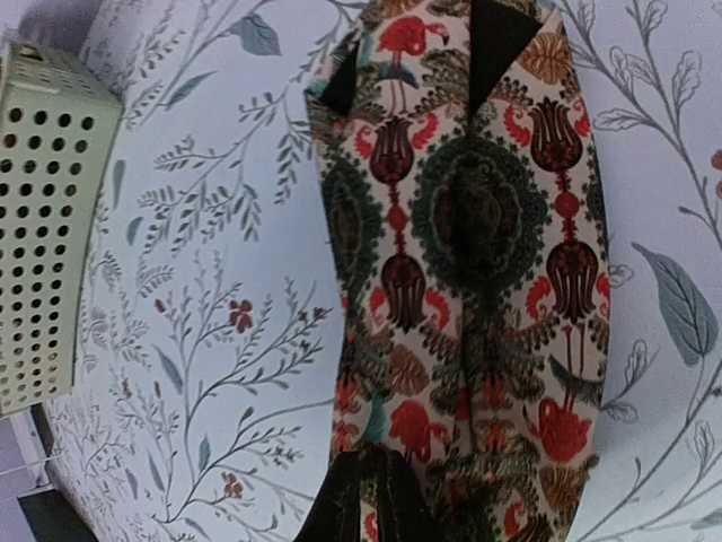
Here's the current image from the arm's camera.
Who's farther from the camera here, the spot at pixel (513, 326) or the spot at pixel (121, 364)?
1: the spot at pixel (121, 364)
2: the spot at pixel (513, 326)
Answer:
1
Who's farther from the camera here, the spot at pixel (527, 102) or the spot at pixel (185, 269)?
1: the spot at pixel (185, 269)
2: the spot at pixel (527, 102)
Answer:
1
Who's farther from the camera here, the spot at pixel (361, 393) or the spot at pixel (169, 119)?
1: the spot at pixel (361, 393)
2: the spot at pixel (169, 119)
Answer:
2
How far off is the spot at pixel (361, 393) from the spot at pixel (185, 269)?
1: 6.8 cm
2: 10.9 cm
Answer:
2
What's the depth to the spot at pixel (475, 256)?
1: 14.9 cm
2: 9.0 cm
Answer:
2
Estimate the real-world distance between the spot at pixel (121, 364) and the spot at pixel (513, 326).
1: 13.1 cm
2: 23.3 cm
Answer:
2
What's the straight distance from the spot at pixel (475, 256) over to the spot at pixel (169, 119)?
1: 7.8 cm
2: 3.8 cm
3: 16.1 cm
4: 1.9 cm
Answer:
3
